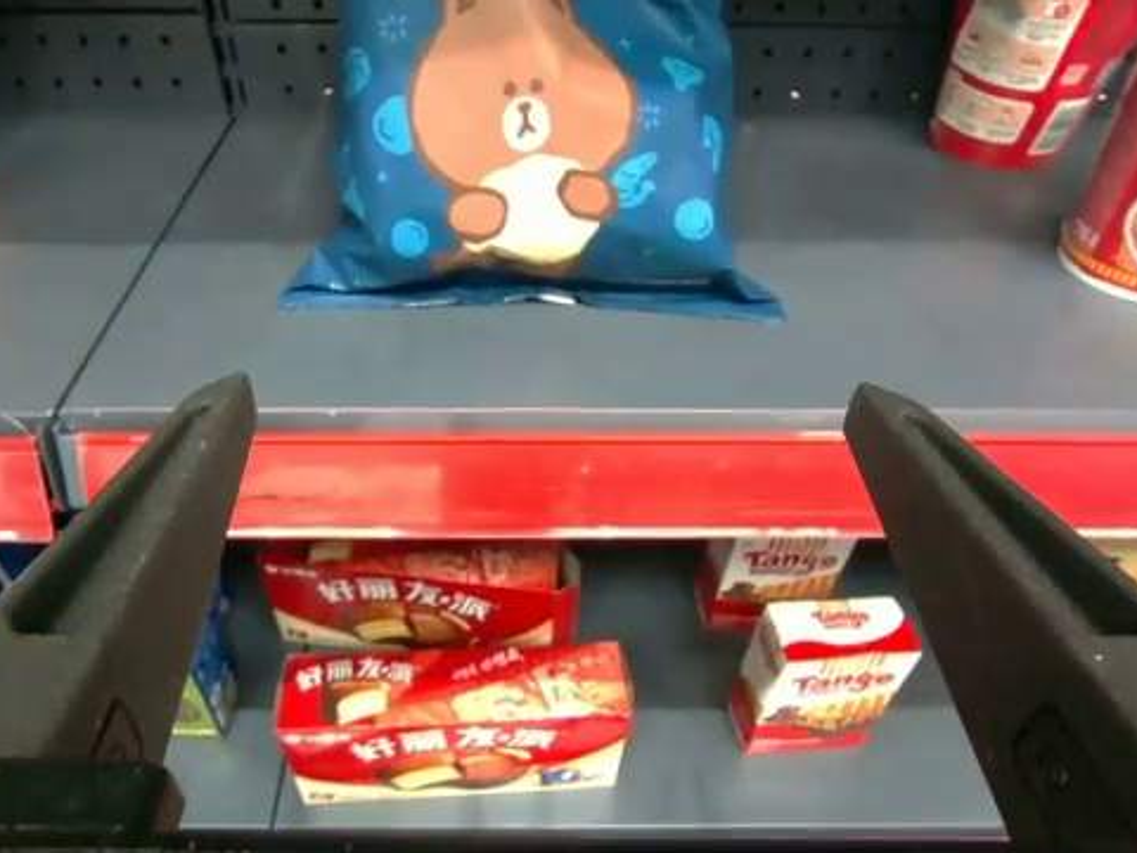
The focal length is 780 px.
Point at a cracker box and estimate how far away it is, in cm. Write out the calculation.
Location: (444, 721)
Edge pixels: (278, 730), (631, 714)
Size in pixels = √((631 − 278)² + (730 − 714)²) = 353 px
Actual size ≈ 23.1 cm
Depth = focal length × actual size / size in pixels = 780 × 23.1 / 353 = 51.0 cm
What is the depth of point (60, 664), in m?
0.072
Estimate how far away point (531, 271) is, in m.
0.316
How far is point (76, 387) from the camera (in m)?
0.293
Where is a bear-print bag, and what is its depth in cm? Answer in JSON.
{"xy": [534, 133], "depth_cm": 28.7}
